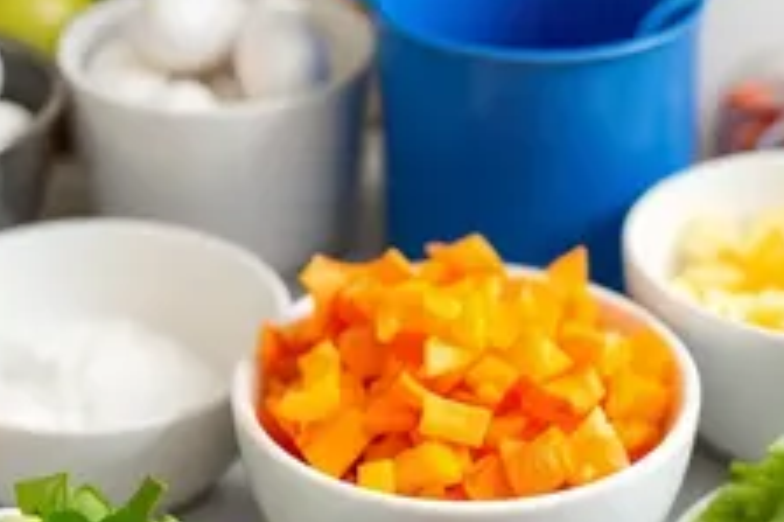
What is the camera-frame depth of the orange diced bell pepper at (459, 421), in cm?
96.4
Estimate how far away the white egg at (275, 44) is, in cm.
124.9
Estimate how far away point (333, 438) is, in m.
0.978
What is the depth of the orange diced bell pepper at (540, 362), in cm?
98.5
